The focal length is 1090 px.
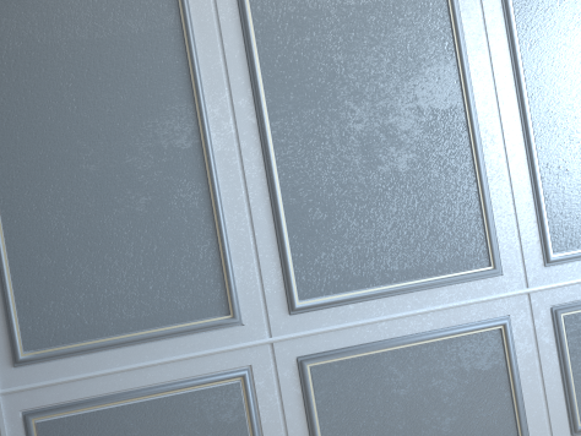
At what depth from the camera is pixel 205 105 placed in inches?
154

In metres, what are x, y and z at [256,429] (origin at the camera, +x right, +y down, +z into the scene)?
(-0.12, 0.76, 3.92)

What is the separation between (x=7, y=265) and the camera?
370cm

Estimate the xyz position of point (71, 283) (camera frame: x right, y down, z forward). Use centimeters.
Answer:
(-77, 23, 376)

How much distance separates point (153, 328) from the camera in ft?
12.6

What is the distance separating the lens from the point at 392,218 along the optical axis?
4.08 metres

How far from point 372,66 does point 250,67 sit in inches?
18.4

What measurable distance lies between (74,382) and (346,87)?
1.46m

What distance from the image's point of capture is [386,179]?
13.4 feet

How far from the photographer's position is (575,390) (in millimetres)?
4269

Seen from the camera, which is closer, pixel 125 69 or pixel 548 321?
pixel 125 69

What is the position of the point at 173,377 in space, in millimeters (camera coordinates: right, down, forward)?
(-417, 570, 3848)

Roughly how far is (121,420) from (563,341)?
1.71 metres

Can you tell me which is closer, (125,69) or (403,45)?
(125,69)

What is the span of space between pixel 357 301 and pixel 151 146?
950mm

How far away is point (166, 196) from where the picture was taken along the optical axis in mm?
3859

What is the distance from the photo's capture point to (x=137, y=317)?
382cm

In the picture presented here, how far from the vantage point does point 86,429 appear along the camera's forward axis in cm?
376

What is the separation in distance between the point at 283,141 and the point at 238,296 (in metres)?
0.59

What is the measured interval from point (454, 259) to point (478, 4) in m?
0.98
